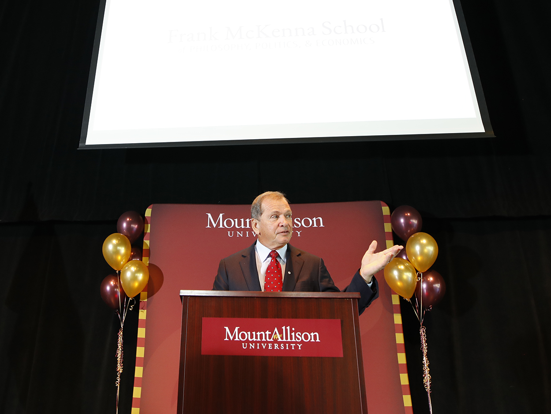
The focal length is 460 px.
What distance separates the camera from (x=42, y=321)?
127 inches

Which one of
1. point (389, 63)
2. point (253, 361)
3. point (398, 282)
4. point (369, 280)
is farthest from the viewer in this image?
point (389, 63)

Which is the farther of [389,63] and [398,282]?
[389,63]

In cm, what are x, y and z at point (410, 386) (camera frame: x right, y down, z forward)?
(92, 122, 313)

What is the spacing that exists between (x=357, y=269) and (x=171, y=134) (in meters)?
1.58

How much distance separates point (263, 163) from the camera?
357cm

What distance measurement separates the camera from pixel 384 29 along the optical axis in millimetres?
3438

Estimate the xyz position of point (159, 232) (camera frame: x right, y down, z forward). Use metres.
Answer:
(-0.81, 0.18, 3.20)

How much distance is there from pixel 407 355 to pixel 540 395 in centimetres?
86

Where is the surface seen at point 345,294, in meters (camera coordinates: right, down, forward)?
(0.23, 0.29, 1.54)

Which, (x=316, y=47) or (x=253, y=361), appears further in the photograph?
(x=316, y=47)

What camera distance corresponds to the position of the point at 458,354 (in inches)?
123

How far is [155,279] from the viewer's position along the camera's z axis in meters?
3.07

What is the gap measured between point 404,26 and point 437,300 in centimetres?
202

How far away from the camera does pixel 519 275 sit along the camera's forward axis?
10.7ft

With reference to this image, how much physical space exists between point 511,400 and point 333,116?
2.20 m

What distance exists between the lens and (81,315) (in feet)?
10.8

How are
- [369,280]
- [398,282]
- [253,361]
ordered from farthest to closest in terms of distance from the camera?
[398,282], [369,280], [253,361]

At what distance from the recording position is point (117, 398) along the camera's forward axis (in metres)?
2.86

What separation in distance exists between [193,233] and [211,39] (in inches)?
58.6

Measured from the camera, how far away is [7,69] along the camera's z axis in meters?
3.86

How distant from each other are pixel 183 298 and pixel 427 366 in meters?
1.95

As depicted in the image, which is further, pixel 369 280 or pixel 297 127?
pixel 297 127
